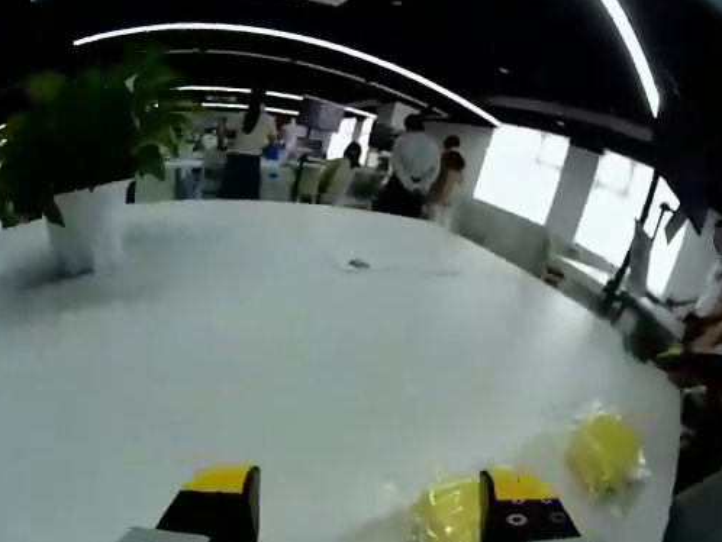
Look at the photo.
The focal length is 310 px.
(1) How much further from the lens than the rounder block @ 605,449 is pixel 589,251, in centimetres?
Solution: 302 cm.
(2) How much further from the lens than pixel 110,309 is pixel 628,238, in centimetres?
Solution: 255 cm.
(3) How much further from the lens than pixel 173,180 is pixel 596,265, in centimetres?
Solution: 84 cm.
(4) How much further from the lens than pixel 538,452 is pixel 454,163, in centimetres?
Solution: 270 cm.
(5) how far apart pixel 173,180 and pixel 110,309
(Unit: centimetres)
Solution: 254 cm.
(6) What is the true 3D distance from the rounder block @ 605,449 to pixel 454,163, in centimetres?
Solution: 310 cm.
